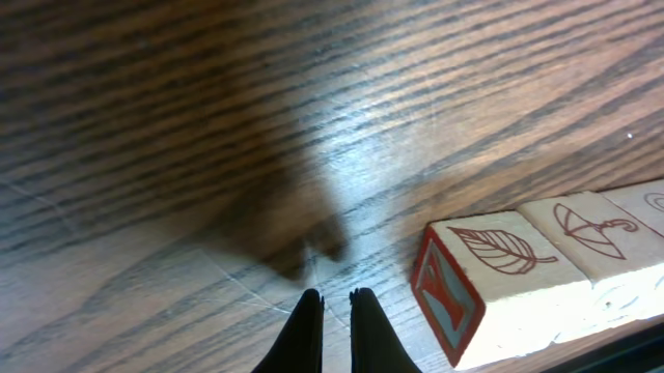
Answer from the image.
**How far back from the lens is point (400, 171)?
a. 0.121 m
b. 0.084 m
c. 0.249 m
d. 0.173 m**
b.

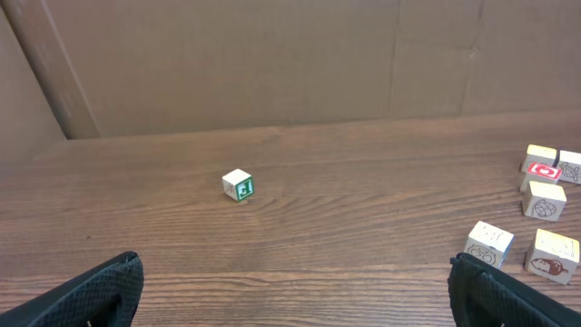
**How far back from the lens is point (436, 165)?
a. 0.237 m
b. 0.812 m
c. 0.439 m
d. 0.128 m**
c.

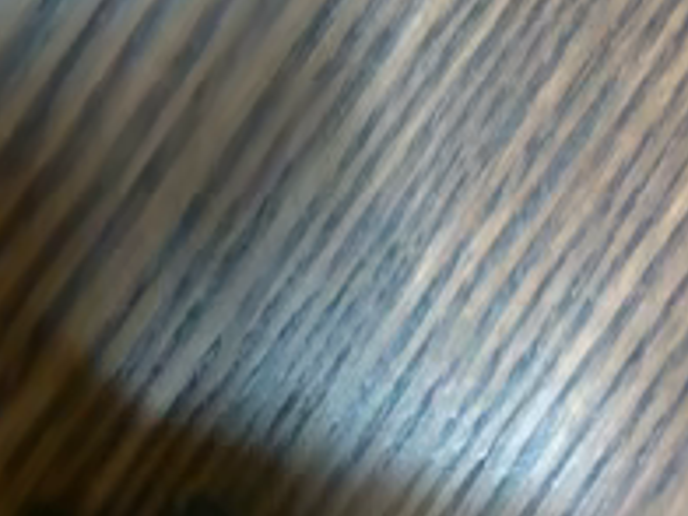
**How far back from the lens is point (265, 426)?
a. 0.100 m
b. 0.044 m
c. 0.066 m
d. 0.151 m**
a.

